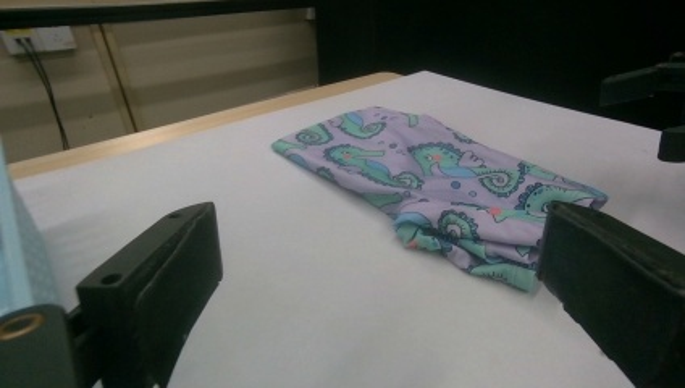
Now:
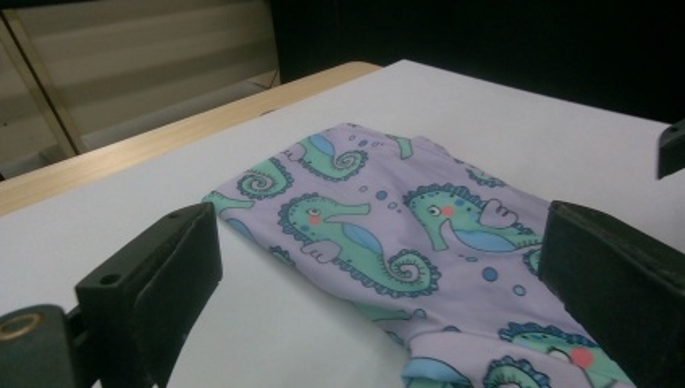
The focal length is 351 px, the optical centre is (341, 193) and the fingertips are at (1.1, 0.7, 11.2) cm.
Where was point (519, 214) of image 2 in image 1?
[485, 160]
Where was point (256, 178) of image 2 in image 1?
[308, 134]
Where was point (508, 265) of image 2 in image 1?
[468, 181]
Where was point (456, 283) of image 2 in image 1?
[433, 187]
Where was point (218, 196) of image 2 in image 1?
[283, 142]
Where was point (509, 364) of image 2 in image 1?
[453, 213]
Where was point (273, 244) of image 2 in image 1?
[320, 166]
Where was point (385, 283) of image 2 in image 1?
[388, 182]
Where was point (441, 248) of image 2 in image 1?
[428, 174]
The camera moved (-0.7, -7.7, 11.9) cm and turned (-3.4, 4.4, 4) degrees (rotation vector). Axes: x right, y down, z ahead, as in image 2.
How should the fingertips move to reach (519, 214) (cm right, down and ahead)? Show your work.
Same point in image 1: (485, 160)
Lens distortion: small
With the camera's turn undone = (485, 160) rotated by (3.4, -4.4, -4) degrees = (452, 131)
Shift in y = 131 - 214 = -83 px
Pixels from centre = 131 - 193 = -62 px
Depth = (focal length * move down - pixels from centre * move ahead) / shift = (351 * (-7.7) - (-62) * 11.9) / (-83) = (-2702.7 - (-737.8)) / (-83) = -1964.9 / (-83) = 23.7 cm
Right of the camera = (x - centre x) * depth / focal length = (519 - 341) * 23.7 / 351 = 12.0 cm
Down from the camera = (y - centre y) * depth / focal length = (214 - 193) * 23.7 / 351 = 1.4 cm
From the fingertips = (right, down, depth) - fingertips = (12.0, 1.4, 23.7) - (1.1, 0.7, 11.2) = (10.9, 0.7, 12.5) cm
Would closing now pinch that exact spot? no
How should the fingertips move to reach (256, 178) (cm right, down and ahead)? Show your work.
Same point in image 1: (308, 134)
Lens distortion: small
With the camera's turn undone = (308, 134) rotated by (3.4, -4.4, -4) degrees = (275, 115)
Shift in y = 115 - 178 = -63 px
Pixels from centre = 115 - 193 = -78 px
Depth = (focal length * move down - pixels from centre * move ahead) / shift = (351 * (-7.7) - (-78) * 11.9) / (-63) = (-2702.7 - (-928.2)) / (-63) = -1774.5 / (-63) = 28.2 cm
Right of the camera = (x - centre x) * depth / focal length = (256 - 341) * 28.2 / 351 = -6.8 cm
Down from the camera = (y - centre y) * depth / focal length = (178 - 193) * 28.2 / 351 = -1.2 cm
From the fingertips = (right, down, depth) - fingertips = (-6.8, -1.2, 28.2) - (1.1, 0.7, 11.2) = (-7.9, -1.9, 17.0) cm
Would closing now pinch that exact spot? no
